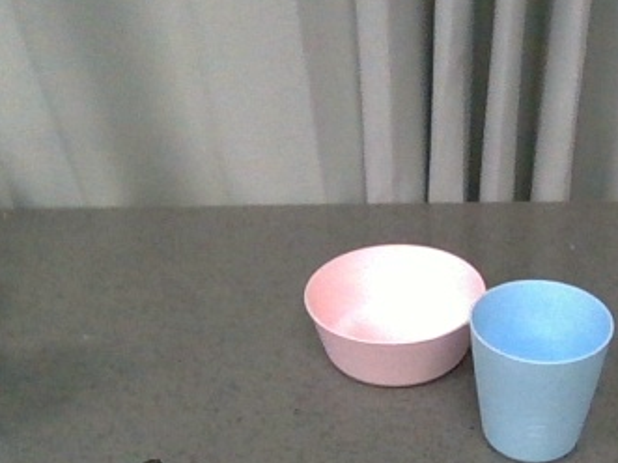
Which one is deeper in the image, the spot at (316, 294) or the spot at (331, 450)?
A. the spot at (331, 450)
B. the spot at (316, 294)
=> B
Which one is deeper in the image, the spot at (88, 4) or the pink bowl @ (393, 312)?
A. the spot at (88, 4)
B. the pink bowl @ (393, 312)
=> A
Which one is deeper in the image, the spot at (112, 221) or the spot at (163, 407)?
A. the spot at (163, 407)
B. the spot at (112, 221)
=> B
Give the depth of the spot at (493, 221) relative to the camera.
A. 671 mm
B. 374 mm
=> A
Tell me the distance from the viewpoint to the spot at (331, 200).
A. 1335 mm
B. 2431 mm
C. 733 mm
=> C
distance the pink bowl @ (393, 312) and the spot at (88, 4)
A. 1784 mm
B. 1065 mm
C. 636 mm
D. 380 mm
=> D
